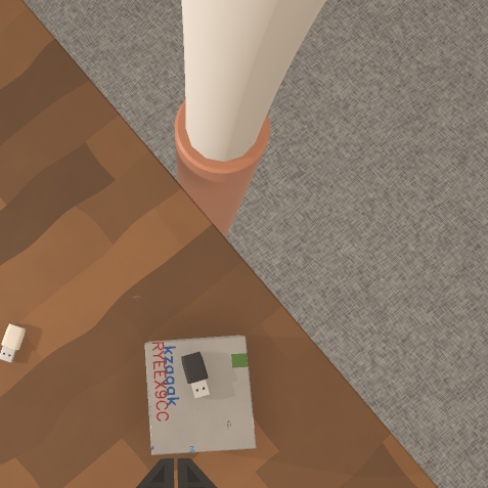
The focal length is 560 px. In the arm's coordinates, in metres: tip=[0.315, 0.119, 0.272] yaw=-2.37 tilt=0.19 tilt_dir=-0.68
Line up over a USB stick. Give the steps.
USB stick: at (195, 373)
Spot straight below the gripper: (182, 374)
Offset right in the picture ~ 0.011 m
Offset up in the picture ~ 0.001 m
Picture right, in the arm's axes = (cos(yaw), sin(yaw)) = (cos(-2.37), sin(-2.37)) = (-0.717, -0.697)
Picture up, in the arm's axes = (-sin(yaw), cos(yaw)) = (0.697, -0.717)
Move = offset right * picture right + offset up * picture up = 0.011 * (-0.717, -0.697) + 0.001 * (0.697, -0.717) = (-0.007, -0.008) m
New position = tip + move = (0.315, 0.119) + (-0.007, -0.008) = (0.308, 0.111) m
Distance to move = sqrt((-0.007)**2 + (-0.008)**2) = 0.011 m
Lined up before the move (within 0.02 m)? 0.011 < 0.02, so yes
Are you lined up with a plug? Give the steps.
Plug: at (11, 342)
Spot straight below the gripper: (182, 374)
Offset right in the picture ~ -0.155 m
Offset up in the picture ~ 0.026 m
Picture right, in the arm's axes = (cos(yaw), sin(yaw)) = (cos(-2.37), sin(-2.37)) = (-0.717, -0.697)
Picture up, in the arm's axes = (-sin(yaw), cos(yaw)) = (0.697, -0.717)
Move = offset right * picture right + offset up * picture up = -0.155 * (-0.717, -0.697) + 0.026 * (0.697, -0.717) = (0.129, 0.089) m
New position = tip + move = (0.315, 0.119) + (0.129, 0.089) = (0.444, 0.208) m
Distance to move = sqrt(0.129**2 + 0.089**2) = 0.157 m
Lined up (within 0.02 m)? 0.157 >= 0.02, so no
